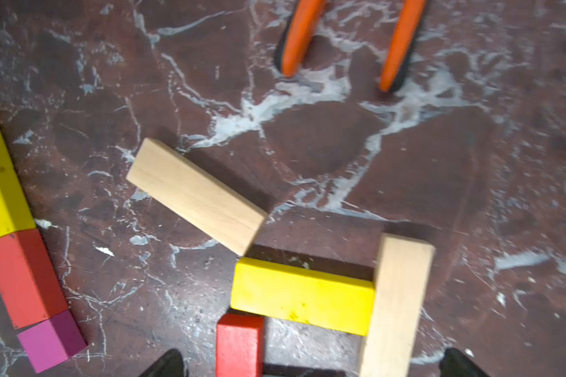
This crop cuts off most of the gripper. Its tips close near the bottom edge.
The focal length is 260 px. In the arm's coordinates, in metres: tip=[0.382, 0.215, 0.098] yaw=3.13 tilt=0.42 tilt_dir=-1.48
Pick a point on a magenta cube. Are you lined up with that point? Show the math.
Magenta cube: at (52, 339)
Spot straight below the gripper: (318, 291)
Offset right in the image ≈ -0.188 m
Offset up in the image ≈ -0.039 m
Image right, in the arm's axes = (cos(yaw), sin(yaw)) = (cos(3.13), sin(3.13)) = (-1.000, 0.012)
Image up, in the arm's axes = (-sin(yaw), cos(yaw)) = (-0.012, -1.000)
Move = offset right * image right + offset up * image up = -0.188 * (-1.000, 0.012) + (-0.039) * (-0.012, -1.000) = (0.188, 0.037) m
Target = tip + move = (0.382, 0.215) + (0.188, 0.037) = (0.570, 0.252) m
Distance to move = sqrt(0.188^2 + 0.037^2) = 0.192 m
Lined up (within 0.02 m)? 0.192 >= 0.02, so no
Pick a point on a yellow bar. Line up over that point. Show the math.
Yellow bar: at (274, 290)
Spot straight below the gripper: (318, 291)
Offset right in the image ≈ -0.028 m
Offset up in the image ≈ 0.000 m
Image right, in the arm's axes = (cos(yaw), sin(yaw)) = (cos(3.13), sin(3.13)) = (-1.000, 0.012)
Image up, in the arm's axes = (-sin(yaw), cos(yaw)) = (-0.012, -1.000)
Move = offset right * image right + offset up * image up = -0.028 * (-1.000, 0.012) + 0.000 * (-0.012, -1.000) = (0.028, 0.000) m
Target = tip + move = (0.382, 0.215) + (0.028, 0.000) = (0.410, 0.215) m
Distance to move = sqrt(0.028^2 + 0.000^2) = 0.028 m
Lined up before the move (within 0.02 m)? 0.028 >= 0.02, so no
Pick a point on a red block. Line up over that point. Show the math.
Red block: at (240, 330)
Spot straight below the gripper: (318, 291)
Offset right in the image ≈ -0.051 m
Offset up in the image ≈ -0.027 m
Image right, in the arm's axes = (cos(yaw), sin(yaw)) = (cos(3.13), sin(3.13)) = (-1.000, 0.012)
Image up, in the arm's axes = (-sin(yaw), cos(yaw)) = (-0.012, -1.000)
Move = offset right * image right + offset up * image up = -0.051 * (-1.000, 0.012) + (-0.027) * (-0.012, -1.000) = (0.051, 0.026) m
Target = tip + move = (0.382, 0.215) + (0.051, 0.026) = (0.433, 0.241) m
Distance to move = sqrt(0.051^2 + 0.026^2) = 0.057 m
Lined up before the move (within 0.02 m)? 0.057 >= 0.02, so no
